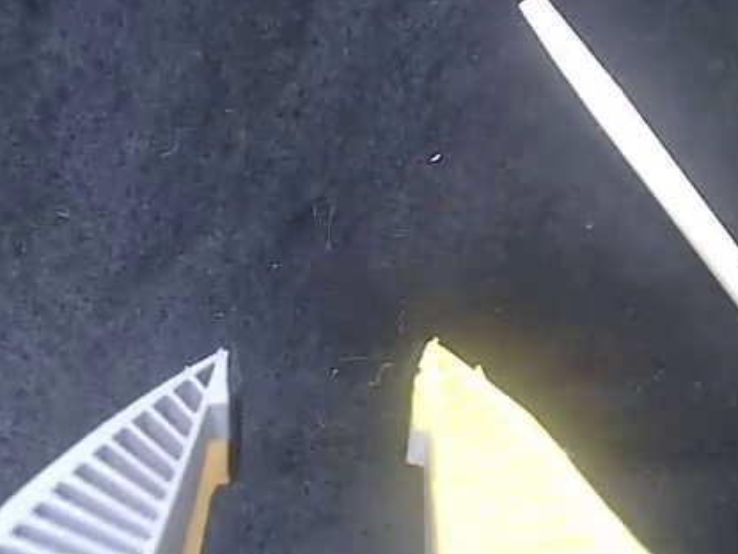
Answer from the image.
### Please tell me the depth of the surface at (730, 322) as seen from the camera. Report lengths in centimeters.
Maybe 15.8 centimeters.

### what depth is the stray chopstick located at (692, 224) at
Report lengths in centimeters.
15.5 centimeters.

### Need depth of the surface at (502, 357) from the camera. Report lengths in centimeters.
It's roughly 15.7 centimeters from the lens.

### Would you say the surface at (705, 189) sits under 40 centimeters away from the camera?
Yep

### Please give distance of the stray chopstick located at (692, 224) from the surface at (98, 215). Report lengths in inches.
Straight line: 4.4 inches.

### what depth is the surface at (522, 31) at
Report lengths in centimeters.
The surface at (522, 31) sits about 14.9 centimeters away.

